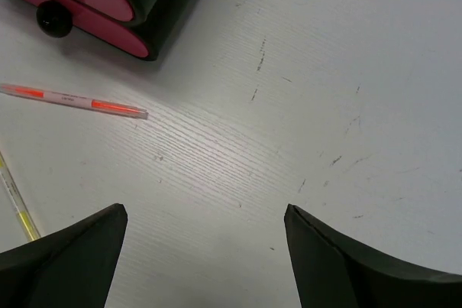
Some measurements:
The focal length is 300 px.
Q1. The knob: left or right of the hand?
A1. Left.

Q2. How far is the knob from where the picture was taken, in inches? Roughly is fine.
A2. ~10 inches.

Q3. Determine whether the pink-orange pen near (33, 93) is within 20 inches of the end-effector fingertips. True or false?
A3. True.

